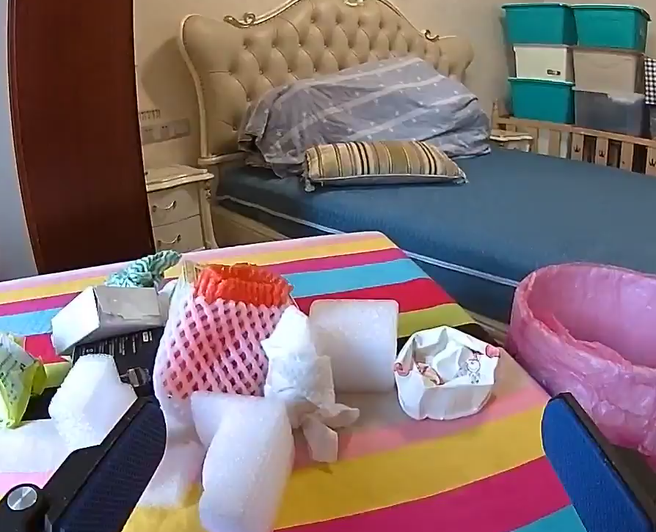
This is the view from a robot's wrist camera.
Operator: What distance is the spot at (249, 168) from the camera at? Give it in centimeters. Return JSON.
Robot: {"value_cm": 207}
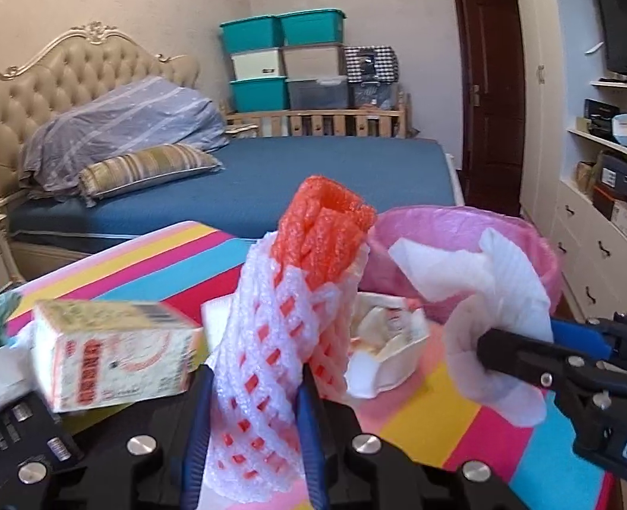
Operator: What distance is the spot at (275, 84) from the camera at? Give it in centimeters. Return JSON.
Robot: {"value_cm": 322}
